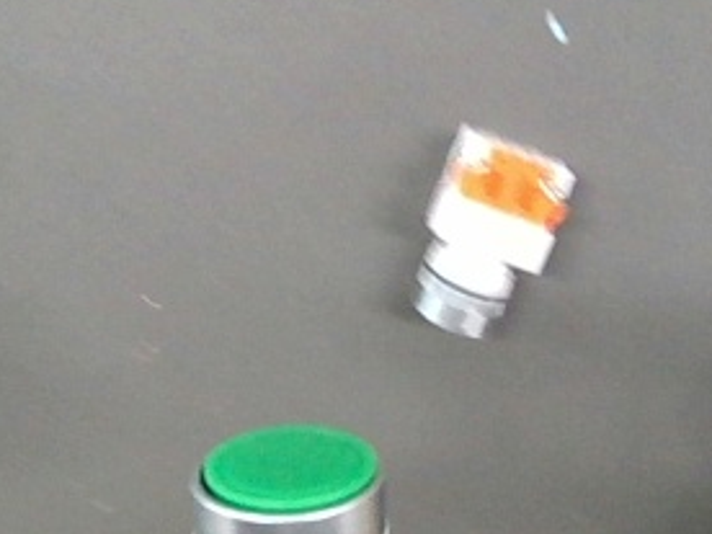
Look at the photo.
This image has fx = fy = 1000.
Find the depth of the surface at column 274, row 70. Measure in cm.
~34.3 centimetres
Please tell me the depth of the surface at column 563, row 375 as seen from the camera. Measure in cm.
~36.2 centimetres
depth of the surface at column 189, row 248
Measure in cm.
~36.0 centimetres
